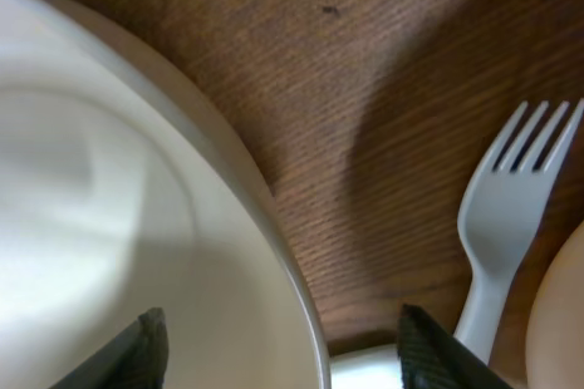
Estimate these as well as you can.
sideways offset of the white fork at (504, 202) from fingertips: Right 7.3 centimeters.
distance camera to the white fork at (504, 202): 12.8 centimeters.
